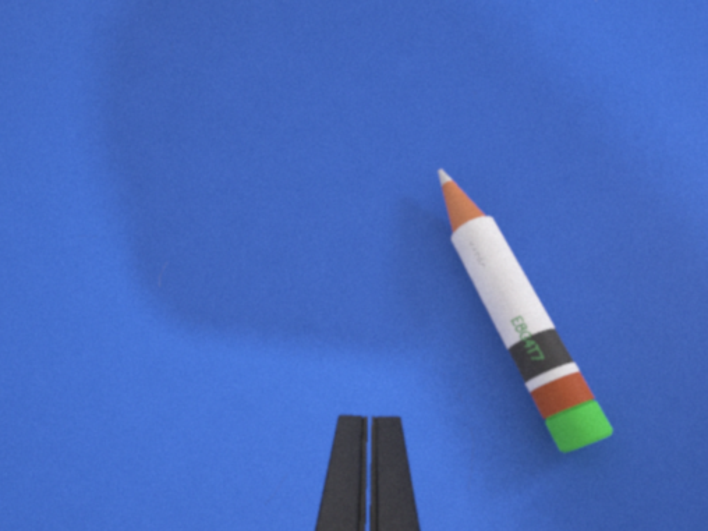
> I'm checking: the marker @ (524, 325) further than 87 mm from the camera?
Yes.
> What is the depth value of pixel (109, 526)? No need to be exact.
159 mm.
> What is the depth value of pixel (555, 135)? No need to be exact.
198 mm.
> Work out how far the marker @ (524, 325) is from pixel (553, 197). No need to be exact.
61 mm.
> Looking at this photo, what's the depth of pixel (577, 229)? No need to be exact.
180 mm.
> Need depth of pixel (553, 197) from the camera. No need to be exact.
187 mm.
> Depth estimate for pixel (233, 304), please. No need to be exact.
186 mm.
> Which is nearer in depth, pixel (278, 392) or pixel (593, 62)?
Pixel (278, 392).
